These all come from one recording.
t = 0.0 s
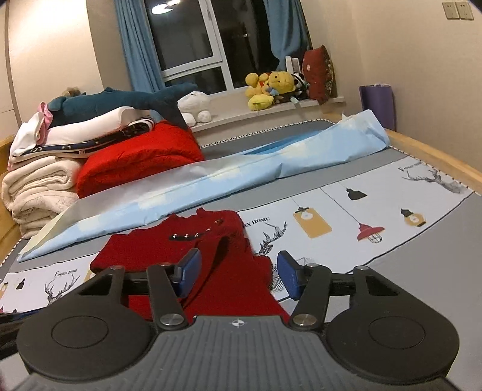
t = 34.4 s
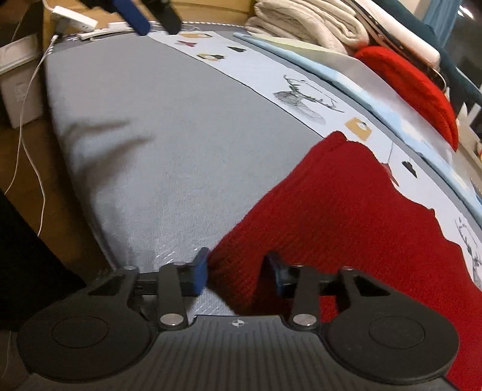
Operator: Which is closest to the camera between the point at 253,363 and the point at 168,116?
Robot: point at 253,363
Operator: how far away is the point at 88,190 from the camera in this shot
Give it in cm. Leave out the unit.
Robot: 18.8
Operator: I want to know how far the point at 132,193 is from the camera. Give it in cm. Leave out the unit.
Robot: 19.7
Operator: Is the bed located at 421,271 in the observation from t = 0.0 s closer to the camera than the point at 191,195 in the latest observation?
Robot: no
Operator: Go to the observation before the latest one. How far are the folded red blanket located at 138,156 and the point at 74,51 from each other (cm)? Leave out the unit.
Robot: 107.3
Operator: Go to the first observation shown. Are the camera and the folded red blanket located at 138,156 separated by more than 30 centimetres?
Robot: yes
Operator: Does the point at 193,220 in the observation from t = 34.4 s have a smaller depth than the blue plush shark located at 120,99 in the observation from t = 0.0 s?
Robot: yes
